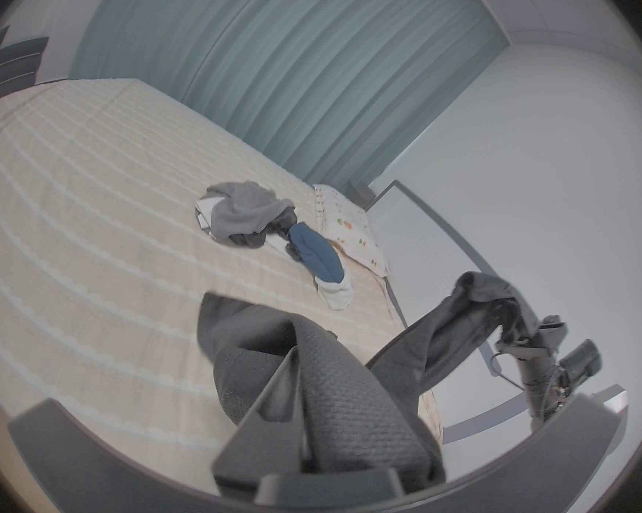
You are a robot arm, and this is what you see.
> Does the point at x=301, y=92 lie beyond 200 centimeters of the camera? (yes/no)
No.
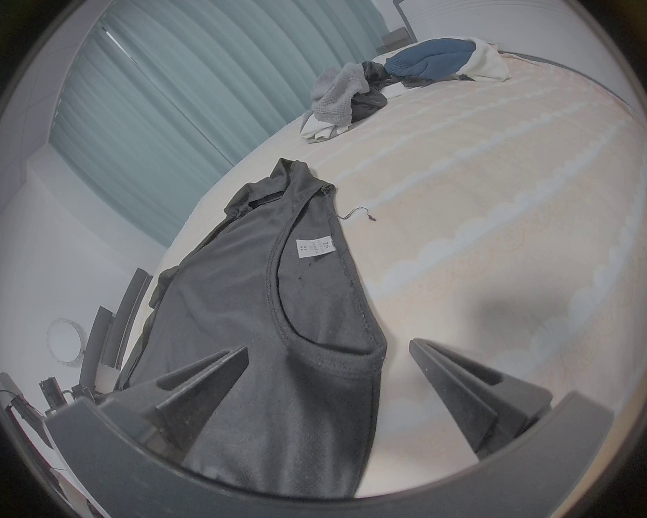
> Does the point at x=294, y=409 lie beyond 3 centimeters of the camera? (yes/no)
Yes.
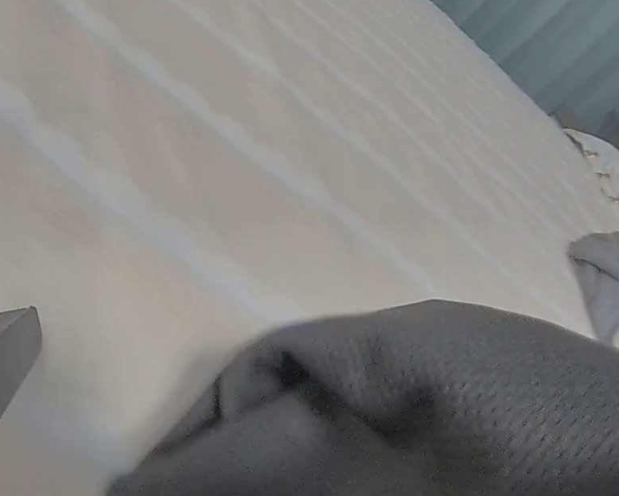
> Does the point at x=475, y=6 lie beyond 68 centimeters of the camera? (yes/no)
Yes.
